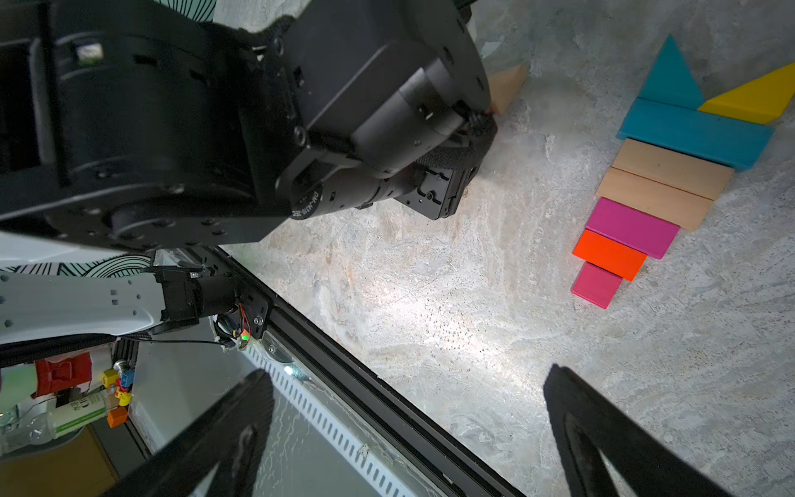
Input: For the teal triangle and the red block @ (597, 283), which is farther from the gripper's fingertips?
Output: the teal triangle
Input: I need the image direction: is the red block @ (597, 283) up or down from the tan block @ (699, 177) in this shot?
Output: down
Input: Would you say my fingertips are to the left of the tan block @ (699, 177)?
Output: yes
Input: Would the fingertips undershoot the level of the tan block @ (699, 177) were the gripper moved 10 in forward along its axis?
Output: no
